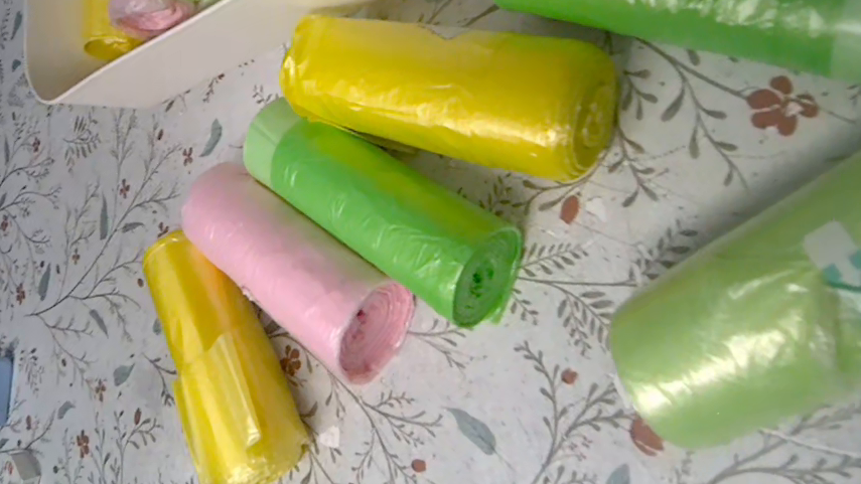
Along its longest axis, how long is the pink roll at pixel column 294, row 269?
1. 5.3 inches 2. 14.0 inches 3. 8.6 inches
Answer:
1
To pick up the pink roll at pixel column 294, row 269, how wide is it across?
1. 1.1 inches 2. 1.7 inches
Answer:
2
